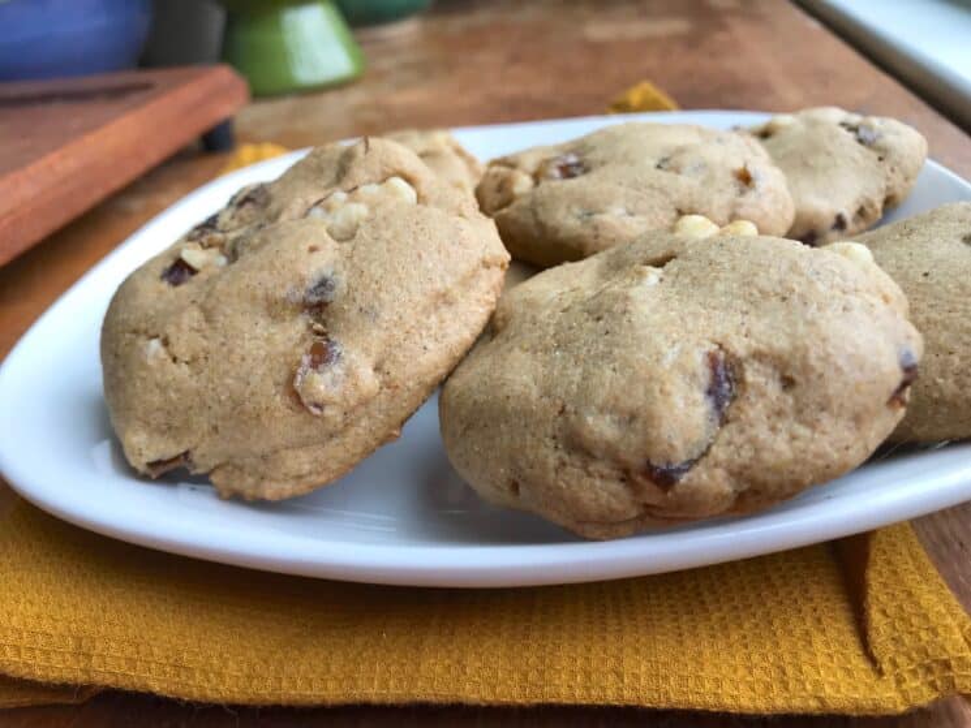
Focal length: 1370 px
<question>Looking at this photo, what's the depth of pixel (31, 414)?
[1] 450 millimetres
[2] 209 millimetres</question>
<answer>[2]</answer>
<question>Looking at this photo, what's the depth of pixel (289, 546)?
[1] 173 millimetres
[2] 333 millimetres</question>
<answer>[1]</answer>
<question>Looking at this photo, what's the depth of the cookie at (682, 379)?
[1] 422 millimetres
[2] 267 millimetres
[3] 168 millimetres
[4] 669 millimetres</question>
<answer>[3]</answer>
